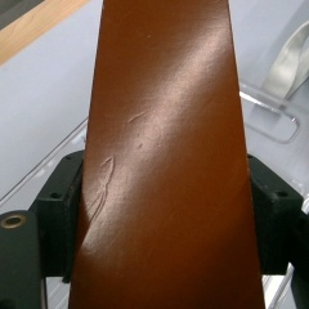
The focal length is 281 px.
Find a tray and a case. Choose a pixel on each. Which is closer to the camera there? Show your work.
Tray: at (273, 121), depth ≈ 27.3 cm
Case: at (164, 129), depth ≈ 8.7 cm
Depths: 8.7 < 27.3
Answer: case
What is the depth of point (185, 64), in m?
0.095
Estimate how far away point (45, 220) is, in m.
0.073
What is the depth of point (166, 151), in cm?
8.5
